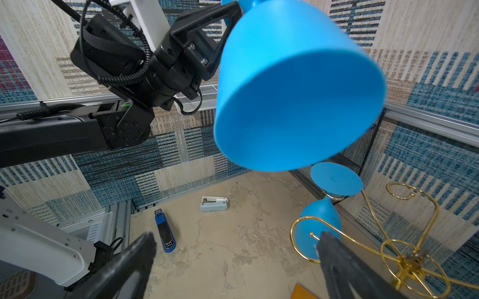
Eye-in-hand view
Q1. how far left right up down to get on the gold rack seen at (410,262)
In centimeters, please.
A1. 19.4 cm to the right and 10.4 cm down.

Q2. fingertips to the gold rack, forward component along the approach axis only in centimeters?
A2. Around 5.5 cm.

